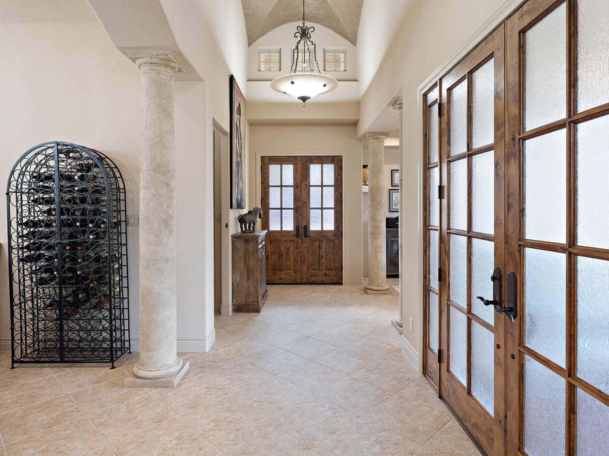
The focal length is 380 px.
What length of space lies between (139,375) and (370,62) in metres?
4.71

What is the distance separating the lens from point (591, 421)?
1.41 meters

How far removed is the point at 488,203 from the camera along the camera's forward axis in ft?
6.92

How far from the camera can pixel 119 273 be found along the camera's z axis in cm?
355

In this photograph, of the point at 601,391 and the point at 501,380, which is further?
the point at 501,380

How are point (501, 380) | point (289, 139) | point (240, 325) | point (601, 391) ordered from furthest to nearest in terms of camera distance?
1. point (289, 139)
2. point (240, 325)
3. point (501, 380)
4. point (601, 391)

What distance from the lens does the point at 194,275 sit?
3.64 m

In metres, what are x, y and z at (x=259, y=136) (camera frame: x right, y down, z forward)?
(-0.82, -1.66, 6.83)

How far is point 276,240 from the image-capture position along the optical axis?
695 cm

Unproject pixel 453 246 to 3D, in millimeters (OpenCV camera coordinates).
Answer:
(1003, 123, 2608)

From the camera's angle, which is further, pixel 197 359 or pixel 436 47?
pixel 197 359

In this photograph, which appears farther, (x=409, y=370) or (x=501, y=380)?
(x=409, y=370)

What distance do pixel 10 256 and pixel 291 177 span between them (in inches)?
175

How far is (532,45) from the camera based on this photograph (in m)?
1.71

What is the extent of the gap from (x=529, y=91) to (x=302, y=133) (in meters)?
5.34

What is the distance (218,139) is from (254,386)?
3.43 meters

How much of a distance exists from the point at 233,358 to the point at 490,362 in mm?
2250

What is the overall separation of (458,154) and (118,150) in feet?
10.0

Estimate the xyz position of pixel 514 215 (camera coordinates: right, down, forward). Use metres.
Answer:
(1.00, -0.06, 1.85)

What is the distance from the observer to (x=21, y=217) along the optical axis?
335cm

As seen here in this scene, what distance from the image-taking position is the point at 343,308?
5.36m

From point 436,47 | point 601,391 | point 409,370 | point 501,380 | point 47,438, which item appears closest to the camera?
point 601,391

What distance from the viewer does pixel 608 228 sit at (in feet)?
4.35
